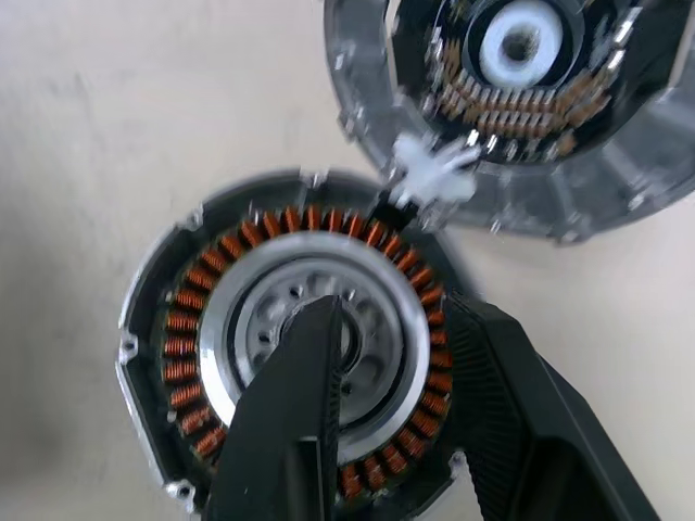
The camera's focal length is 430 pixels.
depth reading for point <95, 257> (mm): 127
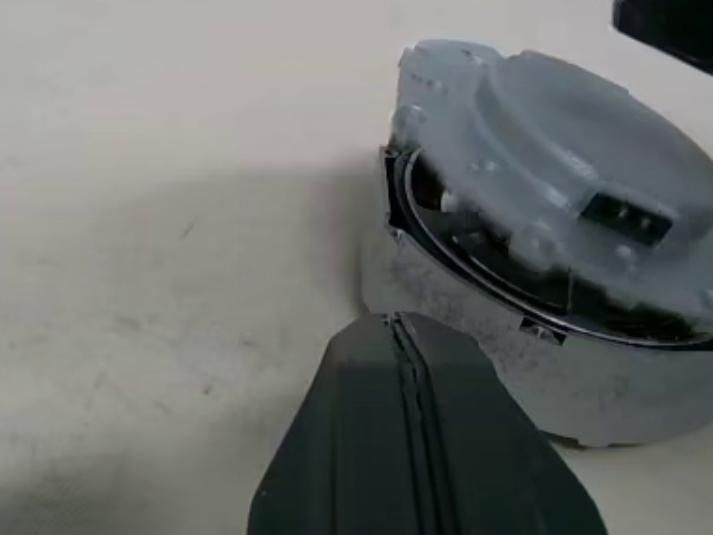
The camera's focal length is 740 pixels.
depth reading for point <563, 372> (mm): 126
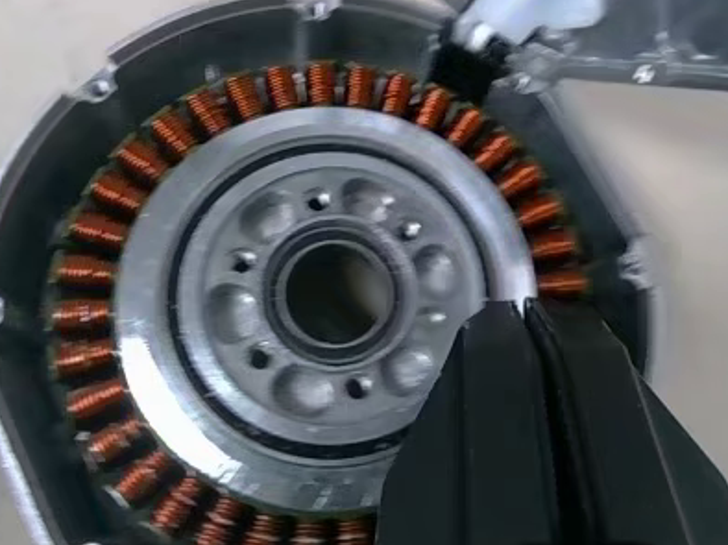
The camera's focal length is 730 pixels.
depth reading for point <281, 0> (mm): 111
